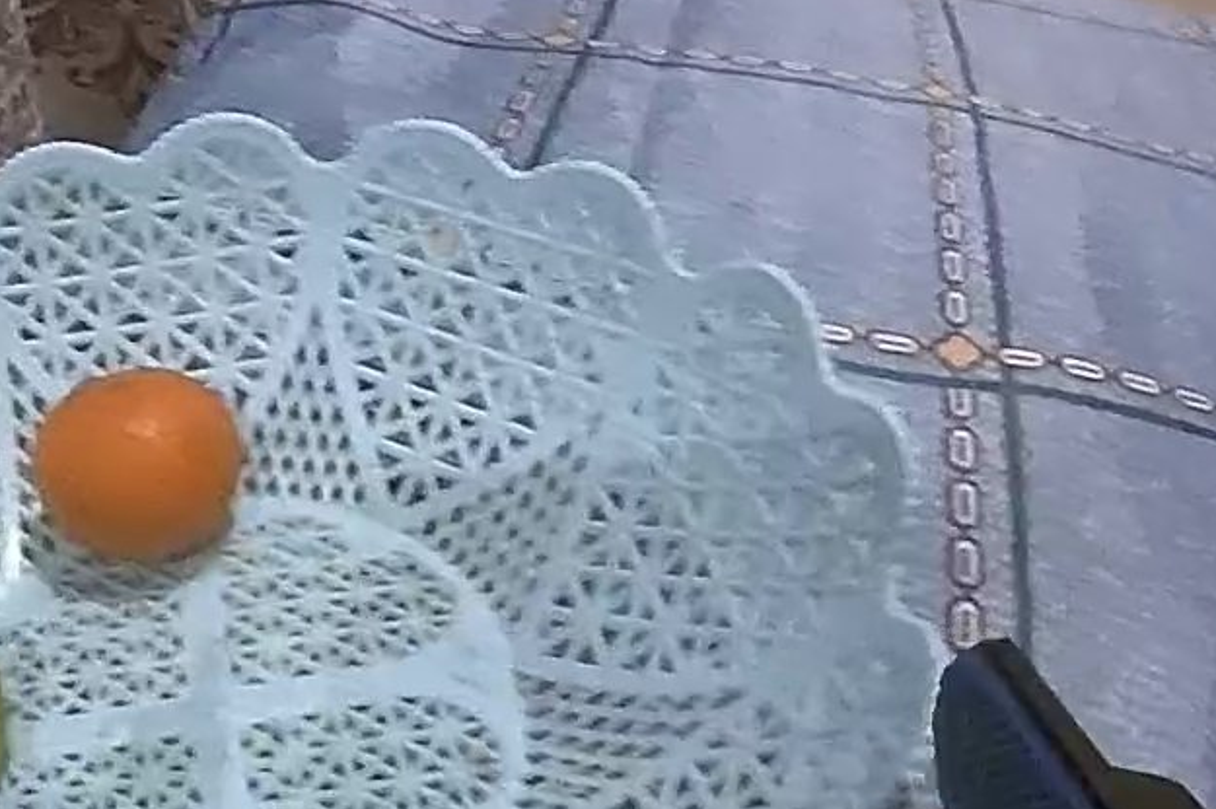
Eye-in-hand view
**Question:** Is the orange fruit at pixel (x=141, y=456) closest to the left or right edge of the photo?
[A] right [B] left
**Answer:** B

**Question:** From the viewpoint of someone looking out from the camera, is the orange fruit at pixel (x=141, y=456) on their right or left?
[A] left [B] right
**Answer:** A

